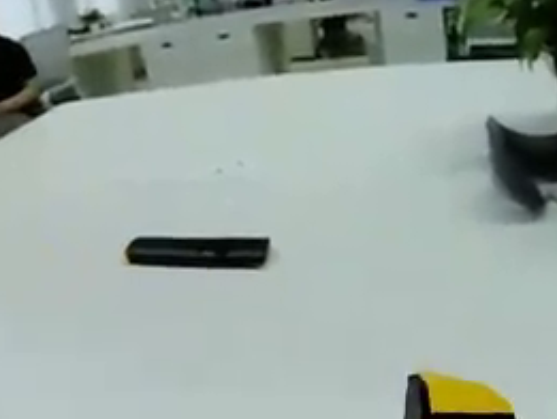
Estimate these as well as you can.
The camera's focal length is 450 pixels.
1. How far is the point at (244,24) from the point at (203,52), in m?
0.309
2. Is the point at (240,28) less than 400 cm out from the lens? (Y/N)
Y.
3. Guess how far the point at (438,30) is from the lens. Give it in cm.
232.6
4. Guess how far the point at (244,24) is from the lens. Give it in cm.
252.5
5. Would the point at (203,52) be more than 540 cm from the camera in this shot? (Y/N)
N.
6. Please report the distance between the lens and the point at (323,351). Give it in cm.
33.1
